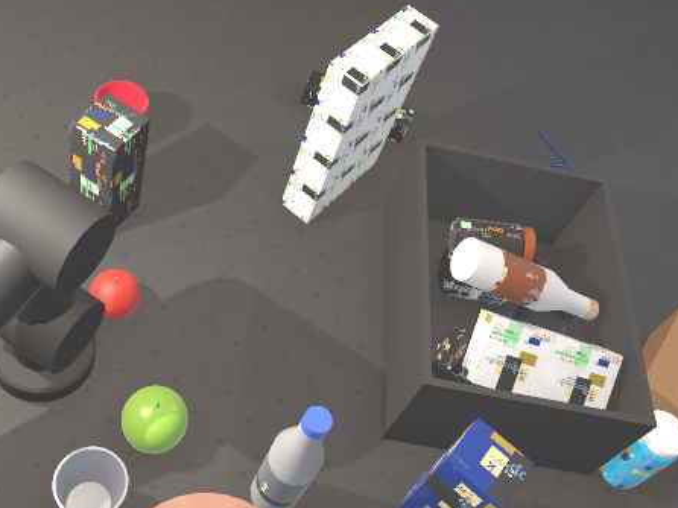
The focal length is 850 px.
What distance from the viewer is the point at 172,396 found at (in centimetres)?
104.3

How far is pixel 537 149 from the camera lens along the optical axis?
61.84 inches

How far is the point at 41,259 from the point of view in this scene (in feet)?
2.718

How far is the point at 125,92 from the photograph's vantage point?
128.0 centimetres

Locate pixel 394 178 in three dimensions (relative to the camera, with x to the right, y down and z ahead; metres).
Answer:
(0.093, -0.128, 1.438)

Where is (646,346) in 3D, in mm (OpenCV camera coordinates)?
(474, 140, 1358)

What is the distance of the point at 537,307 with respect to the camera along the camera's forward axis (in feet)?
3.872

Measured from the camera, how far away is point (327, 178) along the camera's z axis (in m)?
1.254

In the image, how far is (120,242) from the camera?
1.224 m

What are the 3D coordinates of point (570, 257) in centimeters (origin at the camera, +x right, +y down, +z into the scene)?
(36.4, 0.4, 136.9)

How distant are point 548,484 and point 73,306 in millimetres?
678

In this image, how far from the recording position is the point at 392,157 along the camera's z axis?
1465 millimetres

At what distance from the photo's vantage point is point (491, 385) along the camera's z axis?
3.579 ft
